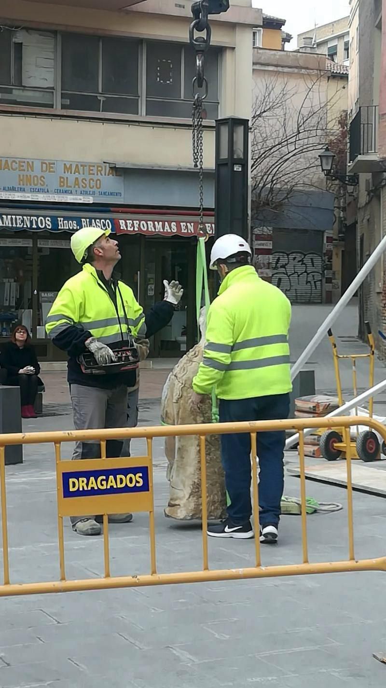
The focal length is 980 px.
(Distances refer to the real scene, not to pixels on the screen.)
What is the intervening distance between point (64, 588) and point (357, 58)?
1028 inches

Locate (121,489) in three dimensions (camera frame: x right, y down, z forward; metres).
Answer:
(-0.31, 0.64, 4.30)

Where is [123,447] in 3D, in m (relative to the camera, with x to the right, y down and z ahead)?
(-0.45, 0.68, 6.38)

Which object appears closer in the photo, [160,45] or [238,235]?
[238,235]

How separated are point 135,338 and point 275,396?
1164 millimetres

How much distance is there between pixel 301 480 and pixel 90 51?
668 inches

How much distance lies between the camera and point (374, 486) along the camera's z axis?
305 inches

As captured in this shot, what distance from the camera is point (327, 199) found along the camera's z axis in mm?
36812

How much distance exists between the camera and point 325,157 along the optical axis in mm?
23688

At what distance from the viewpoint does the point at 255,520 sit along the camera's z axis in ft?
15.3

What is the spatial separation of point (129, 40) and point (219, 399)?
15.9 meters

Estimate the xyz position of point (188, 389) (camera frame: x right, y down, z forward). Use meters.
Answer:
(-0.03, 0.29, 6.27)

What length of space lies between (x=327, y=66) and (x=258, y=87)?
4.85m

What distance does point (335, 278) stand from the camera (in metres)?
41.0

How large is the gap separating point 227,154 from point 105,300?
1697mm

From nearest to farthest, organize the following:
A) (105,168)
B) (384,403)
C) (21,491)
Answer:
(21,491) → (384,403) → (105,168)

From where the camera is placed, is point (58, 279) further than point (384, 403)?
Yes

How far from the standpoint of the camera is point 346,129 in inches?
1435

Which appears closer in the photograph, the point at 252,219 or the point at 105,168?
the point at 105,168

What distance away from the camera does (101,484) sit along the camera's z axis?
4.26 m

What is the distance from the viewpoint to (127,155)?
20.2 metres

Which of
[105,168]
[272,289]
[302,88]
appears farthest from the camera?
[302,88]

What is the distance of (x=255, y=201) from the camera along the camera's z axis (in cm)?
3038
